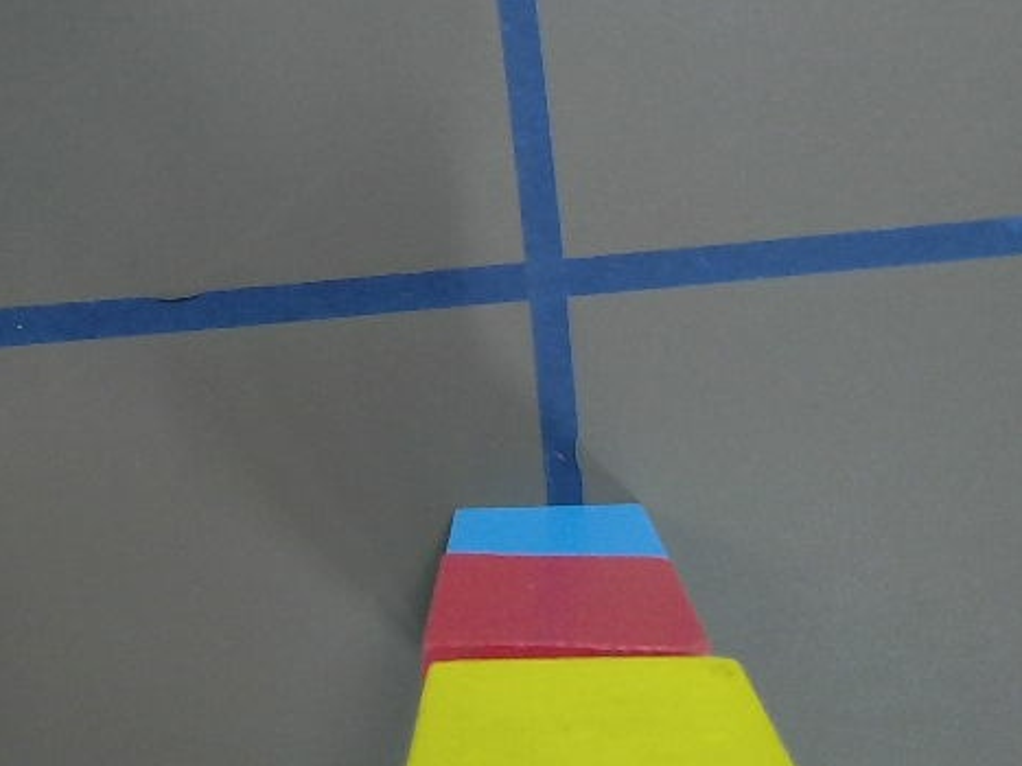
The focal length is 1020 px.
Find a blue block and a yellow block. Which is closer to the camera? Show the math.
Blue block: at (561, 535), depth ~ 24.5 cm
Yellow block: at (596, 749), depth ~ 14.6 cm
Depths: 14.6 < 24.5
Answer: yellow block
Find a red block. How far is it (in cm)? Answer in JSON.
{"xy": [565, 609], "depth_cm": 20.1}
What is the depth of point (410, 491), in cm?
27.0
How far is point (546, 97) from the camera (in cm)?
26.3
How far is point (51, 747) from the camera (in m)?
0.27
